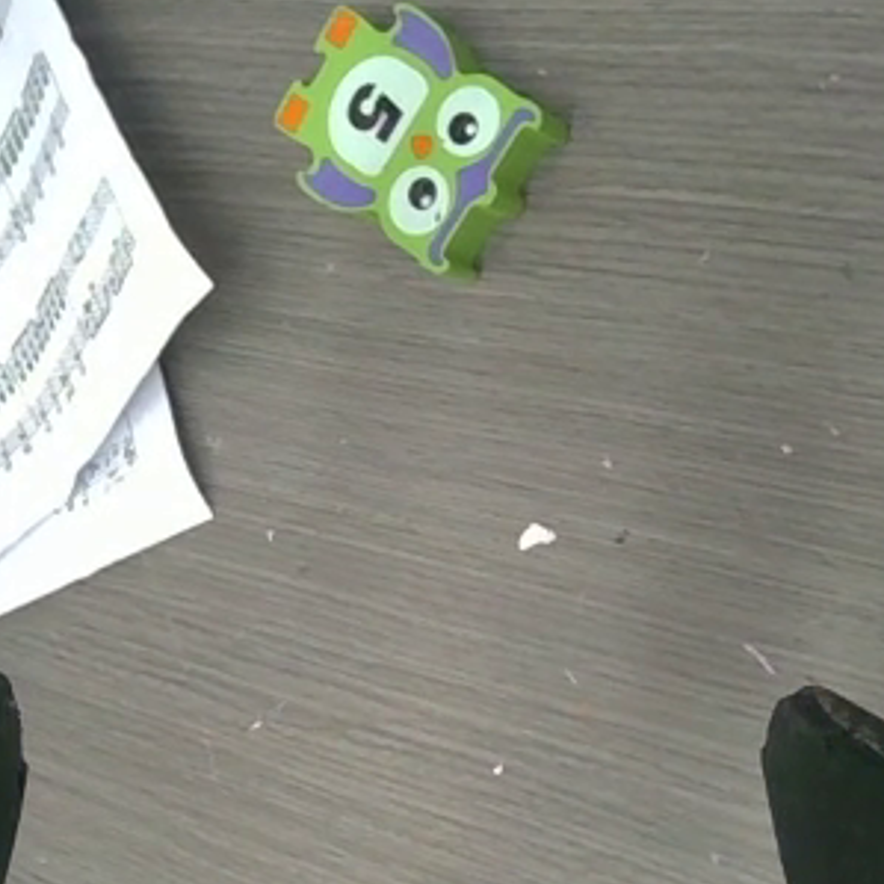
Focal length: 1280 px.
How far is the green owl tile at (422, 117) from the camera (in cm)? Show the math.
True size ≈ 4.8 cm
Edge pixels: (360, 211), (466, 51)
Size in pixels = sqrt((466 - 360)^2 + (211 - 51)^2) = 192 px
Distance = focal length * true size / size in pixels = 1280 * 4.8 / 192 = 32.0 cm
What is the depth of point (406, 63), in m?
0.326
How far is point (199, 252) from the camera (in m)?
0.380
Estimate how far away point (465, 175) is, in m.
0.320
